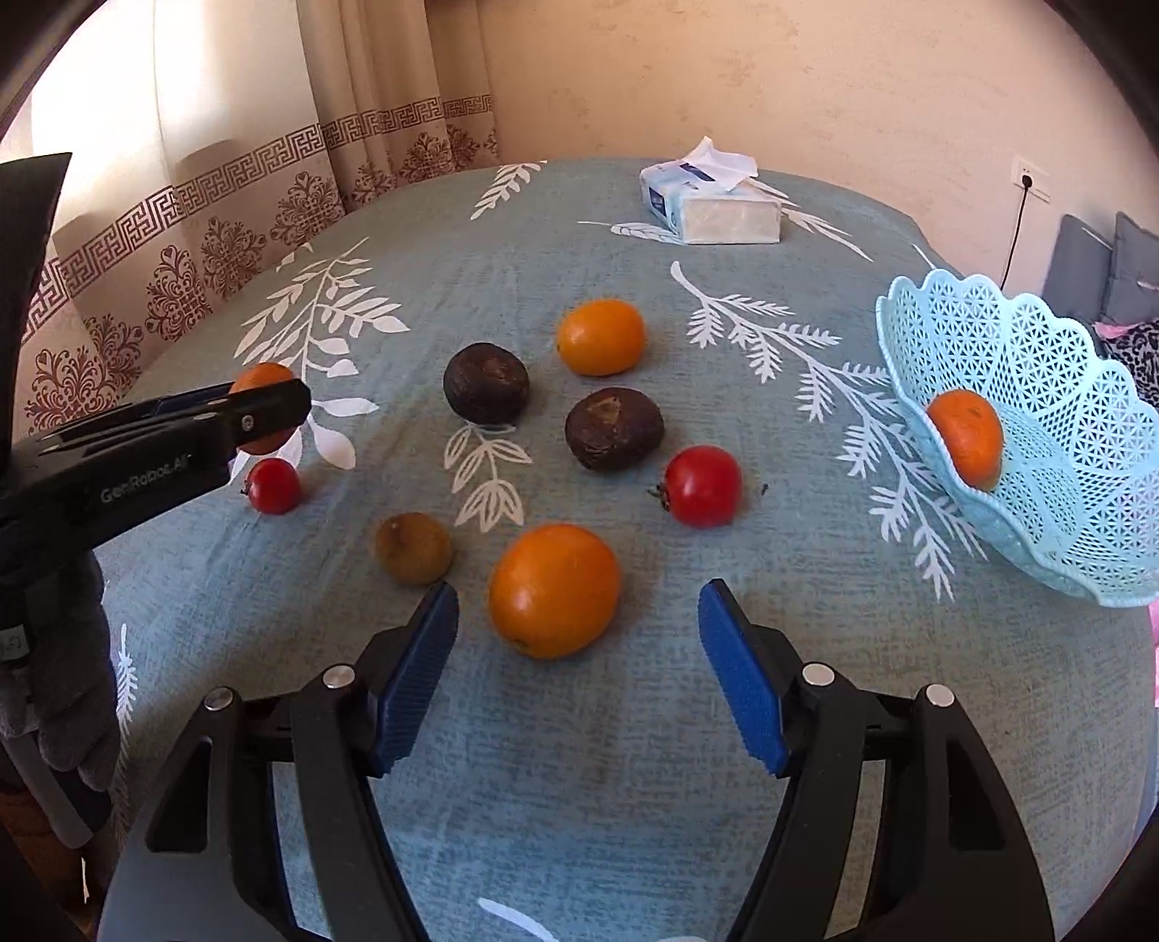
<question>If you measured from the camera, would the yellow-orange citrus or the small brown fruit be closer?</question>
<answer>The yellow-orange citrus</answer>
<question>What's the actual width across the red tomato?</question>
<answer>About 0.029 m</answer>
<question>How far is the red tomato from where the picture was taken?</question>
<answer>About 0.145 m</answer>
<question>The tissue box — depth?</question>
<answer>About 0.293 m</answer>
